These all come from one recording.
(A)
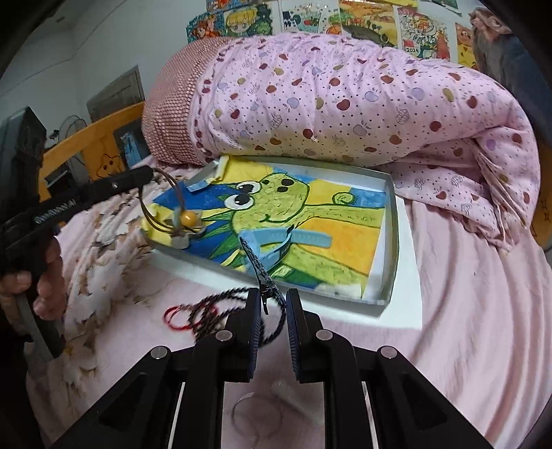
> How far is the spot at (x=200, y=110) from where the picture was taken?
roughly 348 millimeters
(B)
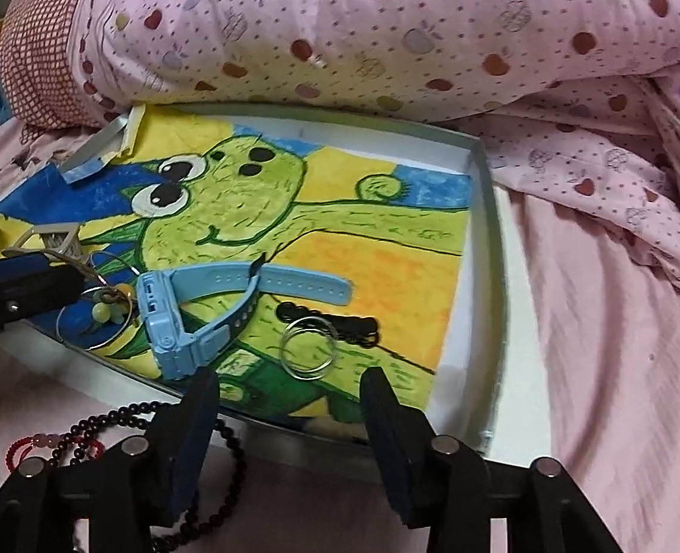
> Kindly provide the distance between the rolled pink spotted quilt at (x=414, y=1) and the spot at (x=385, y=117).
roughly 113 millimeters
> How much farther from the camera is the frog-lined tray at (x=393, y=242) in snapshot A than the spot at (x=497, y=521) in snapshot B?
94 millimeters
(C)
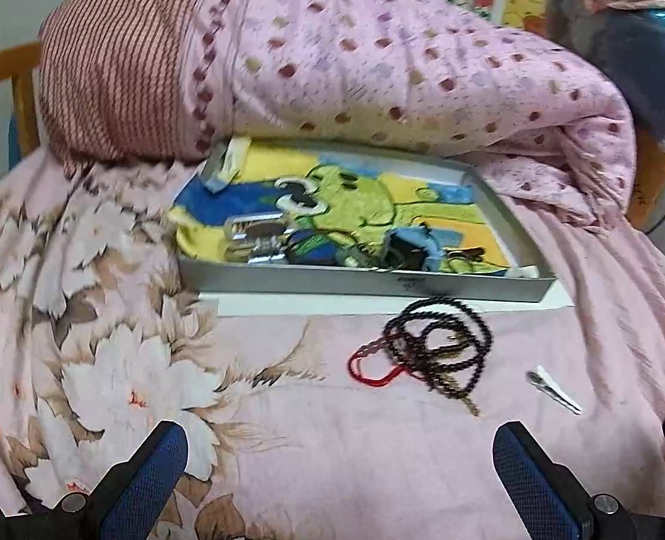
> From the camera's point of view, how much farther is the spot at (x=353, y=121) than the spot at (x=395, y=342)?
roughly 159 millimeters
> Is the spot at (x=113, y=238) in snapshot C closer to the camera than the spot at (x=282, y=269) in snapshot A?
no
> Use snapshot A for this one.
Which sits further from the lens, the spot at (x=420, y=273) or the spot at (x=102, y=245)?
the spot at (x=102, y=245)
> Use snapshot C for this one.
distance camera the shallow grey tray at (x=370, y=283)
roughly 287 millimeters
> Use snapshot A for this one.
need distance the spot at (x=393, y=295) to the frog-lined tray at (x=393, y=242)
roughly 63 millimeters
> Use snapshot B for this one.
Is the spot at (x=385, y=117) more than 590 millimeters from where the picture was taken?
no
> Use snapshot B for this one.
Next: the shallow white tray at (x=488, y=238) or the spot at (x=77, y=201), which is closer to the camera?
the shallow white tray at (x=488, y=238)
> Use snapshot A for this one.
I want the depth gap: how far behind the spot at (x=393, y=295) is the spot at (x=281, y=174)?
roughly 186 millimeters
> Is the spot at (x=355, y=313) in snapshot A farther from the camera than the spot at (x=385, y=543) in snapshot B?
yes
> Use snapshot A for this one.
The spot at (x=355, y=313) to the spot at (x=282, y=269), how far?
roughly 99 millimeters
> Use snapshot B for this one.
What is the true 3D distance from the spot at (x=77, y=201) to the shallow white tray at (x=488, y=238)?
roughly 331 millimeters
